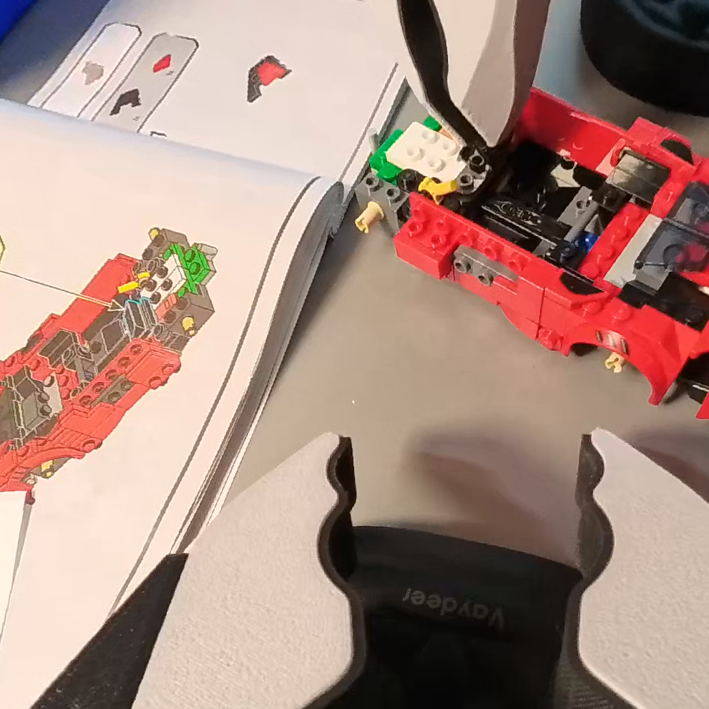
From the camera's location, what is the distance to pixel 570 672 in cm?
6.2

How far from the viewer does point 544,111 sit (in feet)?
0.593

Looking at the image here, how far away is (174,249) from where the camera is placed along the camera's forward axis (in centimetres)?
20.0

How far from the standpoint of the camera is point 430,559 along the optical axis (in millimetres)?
131

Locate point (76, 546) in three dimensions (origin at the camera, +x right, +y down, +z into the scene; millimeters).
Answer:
(-74, 54, 168)

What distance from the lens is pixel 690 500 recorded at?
8.8 centimetres

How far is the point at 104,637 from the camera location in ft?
0.259

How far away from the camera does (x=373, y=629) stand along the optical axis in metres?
0.124

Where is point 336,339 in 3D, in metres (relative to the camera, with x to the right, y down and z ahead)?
(-0.004, -0.003, 0.187)

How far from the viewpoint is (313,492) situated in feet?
0.344

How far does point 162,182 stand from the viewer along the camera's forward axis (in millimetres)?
211
